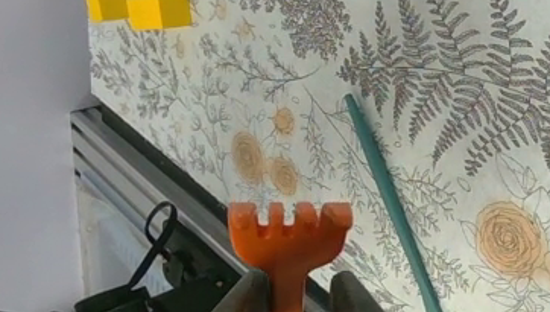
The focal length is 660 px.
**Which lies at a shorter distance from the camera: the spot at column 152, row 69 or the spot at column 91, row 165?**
spot at column 152, row 69

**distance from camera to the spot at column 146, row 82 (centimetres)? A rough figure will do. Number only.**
58

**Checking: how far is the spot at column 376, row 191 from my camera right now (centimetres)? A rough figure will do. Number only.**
39

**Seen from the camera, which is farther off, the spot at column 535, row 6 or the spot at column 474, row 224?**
spot at column 474, row 224

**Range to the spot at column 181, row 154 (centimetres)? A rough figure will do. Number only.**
56

